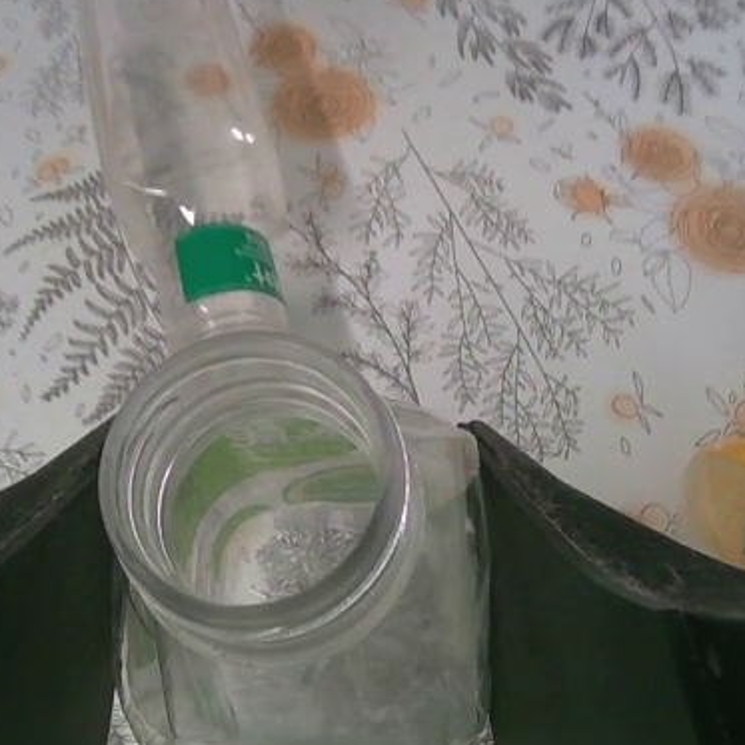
For an observer way out past the green cap at pixel (x=220, y=260) and the short bottle at pixel (x=284, y=640), facing the camera, which would be the background object, the green cap at pixel (x=220, y=260) or the short bottle at pixel (x=284, y=640)?
a) the green cap
b) the short bottle
-> b
Turn the image a quarter turn counterclockwise. Which of the green cap at pixel (x=220, y=260) or the short bottle at pixel (x=284, y=640) would then be further left?
a) the short bottle
b) the green cap
-> b
Which side border of the image, left or right, has more space between it and the green cap at pixel (x=220, y=260)?
a) right
b) left
-> a
